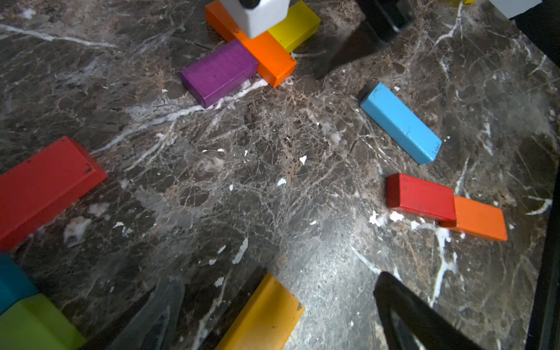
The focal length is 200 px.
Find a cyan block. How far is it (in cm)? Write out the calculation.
Position in the image: (400, 124)
Edge pixels: (369, 93), (435, 157)
Size in pixels = sqrt((435 - 369)**2 + (157 - 93)**2) = 92 px
Actual size ~ 8.7 cm
Distance from the camera = focal length * actual size / size in pixels = 200 * 8.7 / 92 = 18.9 cm
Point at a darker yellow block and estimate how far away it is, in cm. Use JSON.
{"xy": [263, 315], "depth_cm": 12.1}
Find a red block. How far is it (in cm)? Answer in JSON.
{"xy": [419, 197], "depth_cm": 17.4}
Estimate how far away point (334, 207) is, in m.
0.168
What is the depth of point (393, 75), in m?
0.229
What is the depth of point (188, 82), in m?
0.152
